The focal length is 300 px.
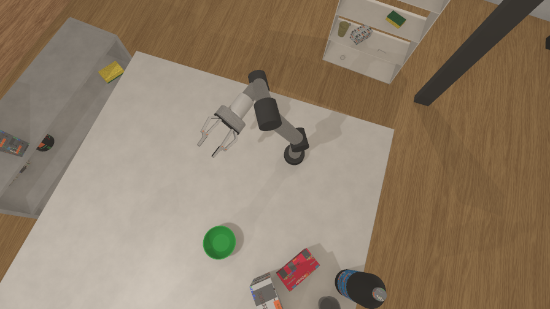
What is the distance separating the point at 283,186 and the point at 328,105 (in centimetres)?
130.9

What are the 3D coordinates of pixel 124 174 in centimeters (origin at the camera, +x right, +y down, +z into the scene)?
(-56.7, 7.5, 111.6)

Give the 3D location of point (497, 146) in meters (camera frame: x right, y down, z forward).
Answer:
(1.651, -0.057, 2.192)

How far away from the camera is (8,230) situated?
1913 mm

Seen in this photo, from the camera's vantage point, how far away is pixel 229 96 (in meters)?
1.234

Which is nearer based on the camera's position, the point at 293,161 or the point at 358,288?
the point at 358,288

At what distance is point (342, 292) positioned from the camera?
92.2 cm

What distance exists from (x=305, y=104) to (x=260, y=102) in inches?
20.51

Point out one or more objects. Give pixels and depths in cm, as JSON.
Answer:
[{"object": "bottle", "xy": [361, 288], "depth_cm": 77.3}, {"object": "box", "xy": [298, 269], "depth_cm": 95.7}, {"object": "bowl", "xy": [219, 242], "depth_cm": 104.2}]

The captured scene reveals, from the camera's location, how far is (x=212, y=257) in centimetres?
98.8

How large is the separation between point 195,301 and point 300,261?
376 mm

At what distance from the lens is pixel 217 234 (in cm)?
104.8

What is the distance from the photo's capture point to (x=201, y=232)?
41.56 inches

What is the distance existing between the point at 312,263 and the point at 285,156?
39.3 centimetres

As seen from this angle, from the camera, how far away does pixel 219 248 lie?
1036 mm

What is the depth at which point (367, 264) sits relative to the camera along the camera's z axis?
74.96 inches

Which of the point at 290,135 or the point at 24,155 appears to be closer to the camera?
the point at 290,135

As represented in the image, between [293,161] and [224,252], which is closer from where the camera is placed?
[224,252]
